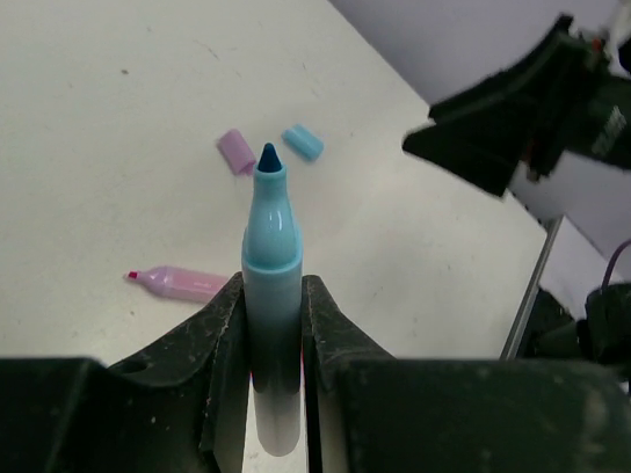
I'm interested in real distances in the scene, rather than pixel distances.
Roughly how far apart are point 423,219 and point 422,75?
0.971ft

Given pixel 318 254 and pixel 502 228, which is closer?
pixel 318 254

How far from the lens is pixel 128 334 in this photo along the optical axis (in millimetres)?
319

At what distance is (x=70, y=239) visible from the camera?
32.7cm

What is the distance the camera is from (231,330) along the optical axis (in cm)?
9.8

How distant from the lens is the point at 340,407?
0.107 ft

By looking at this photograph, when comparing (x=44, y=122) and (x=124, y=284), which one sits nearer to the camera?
(x=124, y=284)

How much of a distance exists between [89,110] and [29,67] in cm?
6.0

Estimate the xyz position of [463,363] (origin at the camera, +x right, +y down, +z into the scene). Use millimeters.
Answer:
(11, 10, 35)

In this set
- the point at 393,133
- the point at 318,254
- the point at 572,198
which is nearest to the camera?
the point at 318,254

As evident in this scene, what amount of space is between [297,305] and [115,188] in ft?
1.001

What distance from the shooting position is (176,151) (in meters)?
0.414

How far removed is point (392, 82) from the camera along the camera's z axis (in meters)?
0.670

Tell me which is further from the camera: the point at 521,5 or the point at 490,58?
the point at 490,58

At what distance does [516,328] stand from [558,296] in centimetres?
12.1

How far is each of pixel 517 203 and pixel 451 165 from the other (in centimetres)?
43.7

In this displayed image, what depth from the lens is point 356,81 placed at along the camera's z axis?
62.1 centimetres

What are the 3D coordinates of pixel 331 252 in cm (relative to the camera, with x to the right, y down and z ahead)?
(1.5, 1.6, 45.5)

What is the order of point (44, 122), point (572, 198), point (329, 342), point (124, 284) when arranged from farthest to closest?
point (572, 198)
point (44, 122)
point (124, 284)
point (329, 342)

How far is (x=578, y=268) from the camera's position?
0.689 m

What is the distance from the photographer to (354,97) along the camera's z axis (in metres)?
0.601

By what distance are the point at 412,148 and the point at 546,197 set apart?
0.517m

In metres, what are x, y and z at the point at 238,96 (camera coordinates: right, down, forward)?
(-0.084, -0.151, 0.489)
